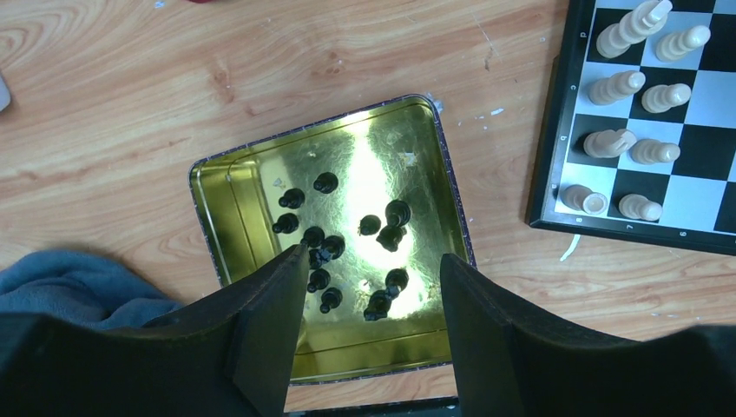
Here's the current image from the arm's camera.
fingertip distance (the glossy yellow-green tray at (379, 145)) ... 0.14m
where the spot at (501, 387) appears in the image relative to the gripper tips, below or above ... Below
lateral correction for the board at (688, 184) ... Right: 0.20m
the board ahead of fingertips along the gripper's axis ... 0.08m
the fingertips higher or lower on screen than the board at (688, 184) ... Lower
